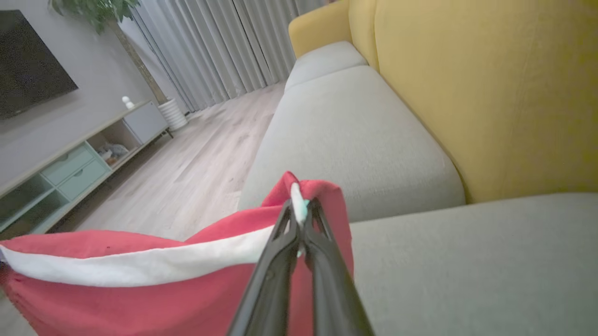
Along the camera's viewing axis, the point at (348, 108) is 2.7 feet out.
The scene depth at the point at (64, 39) is 7.0 feet.
From where the picture was taken, the point at (162, 136) is about 10.0 feet away.
In this photo, of the point at (549, 29) and the point at (61, 94), the more distant one is the point at (61, 94).
From where the picture was taken, the point at (46, 58) is about 6.2 feet away.
The distance from the point at (64, 39) to the point at (428, 288) is 11.4 feet.
In camera coordinates, the point at (428, 288) has a depth of 0.9 feet.
